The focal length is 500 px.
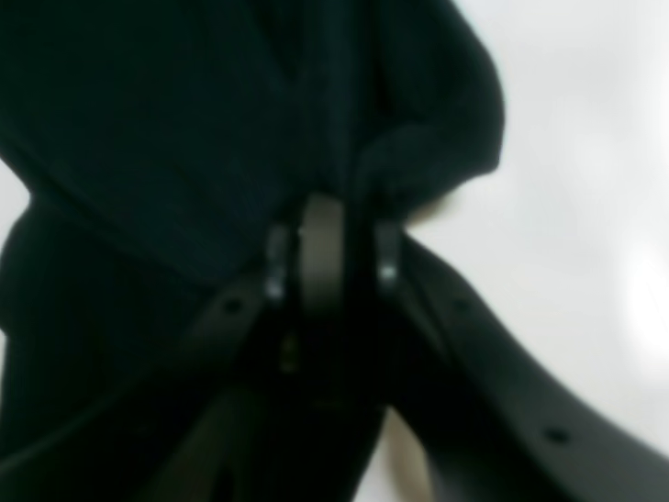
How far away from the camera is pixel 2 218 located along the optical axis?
246 mm

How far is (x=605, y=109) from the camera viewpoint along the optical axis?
0.454ft

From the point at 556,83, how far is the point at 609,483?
4.90 inches

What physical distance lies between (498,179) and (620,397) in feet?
0.23

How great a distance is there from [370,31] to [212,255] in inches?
3.37

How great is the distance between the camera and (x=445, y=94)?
137 millimetres

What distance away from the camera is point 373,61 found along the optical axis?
141mm

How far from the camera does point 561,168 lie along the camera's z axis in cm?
14.4

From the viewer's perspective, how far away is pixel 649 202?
0.441ft

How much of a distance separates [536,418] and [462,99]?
0.10 m

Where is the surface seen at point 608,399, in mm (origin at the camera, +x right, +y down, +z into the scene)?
(77, 42, 139)

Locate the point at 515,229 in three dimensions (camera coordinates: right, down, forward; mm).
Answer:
(54, -6, 150)

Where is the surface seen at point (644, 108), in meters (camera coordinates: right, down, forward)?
(0.084, -0.039, 0.134)

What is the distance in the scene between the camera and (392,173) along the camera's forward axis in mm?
133

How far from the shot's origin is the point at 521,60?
0.15m

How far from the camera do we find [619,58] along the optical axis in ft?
0.45

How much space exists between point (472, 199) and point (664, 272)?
0.06 m

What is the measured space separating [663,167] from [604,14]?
1.81 inches
